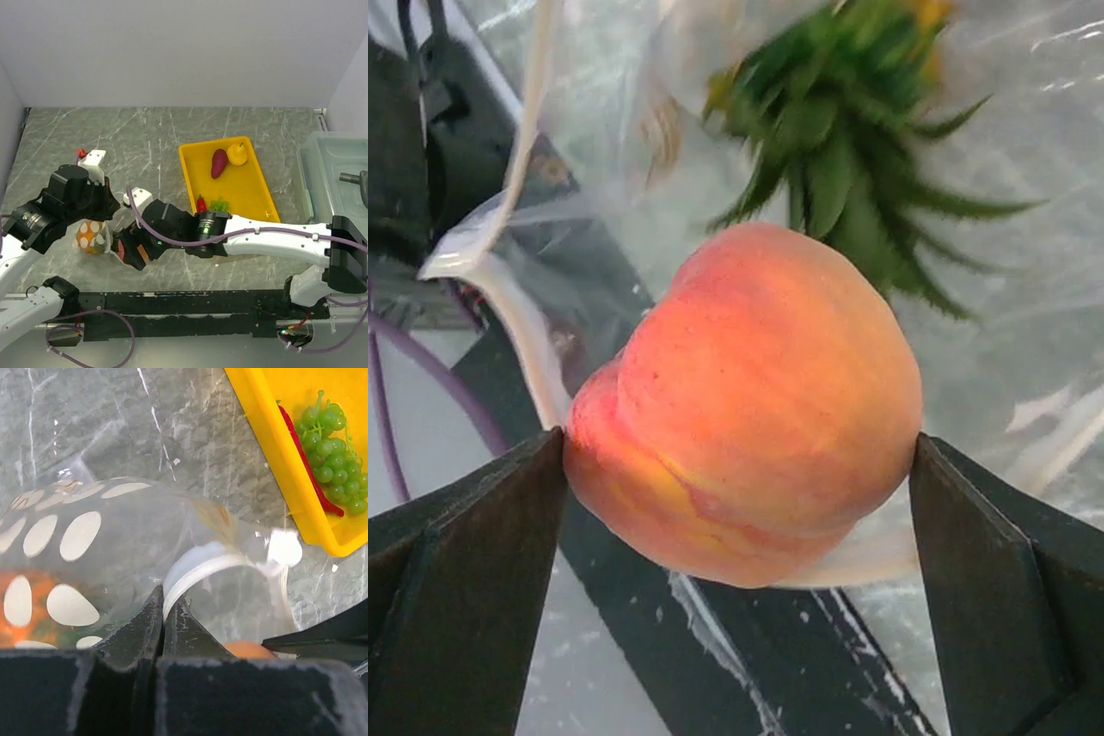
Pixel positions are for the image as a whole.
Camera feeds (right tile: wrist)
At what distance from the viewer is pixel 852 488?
12.8cm

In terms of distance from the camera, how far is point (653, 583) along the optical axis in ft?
1.102

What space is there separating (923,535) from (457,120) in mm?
338

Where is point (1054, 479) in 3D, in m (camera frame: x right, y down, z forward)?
(0.133, 0.046, 0.271)

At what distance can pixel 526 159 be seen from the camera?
0.330 m

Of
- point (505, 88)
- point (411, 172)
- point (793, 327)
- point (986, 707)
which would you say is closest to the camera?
point (986, 707)

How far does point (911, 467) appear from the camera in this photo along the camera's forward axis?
0.138 m

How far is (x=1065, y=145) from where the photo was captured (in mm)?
264

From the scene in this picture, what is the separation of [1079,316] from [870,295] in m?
0.171

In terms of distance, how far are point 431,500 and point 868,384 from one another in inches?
3.04

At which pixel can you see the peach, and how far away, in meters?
(752, 401), 0.122 meters

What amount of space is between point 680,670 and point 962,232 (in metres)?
0.249

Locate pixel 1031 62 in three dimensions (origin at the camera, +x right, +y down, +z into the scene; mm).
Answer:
(123, -127, 268)

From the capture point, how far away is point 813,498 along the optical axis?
12.7 centimetres

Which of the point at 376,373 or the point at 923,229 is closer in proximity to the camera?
the point at 923,229

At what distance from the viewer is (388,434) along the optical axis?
1.297ft

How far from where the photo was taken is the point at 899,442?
13.2 centimetres

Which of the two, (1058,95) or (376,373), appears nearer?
(1058,95)
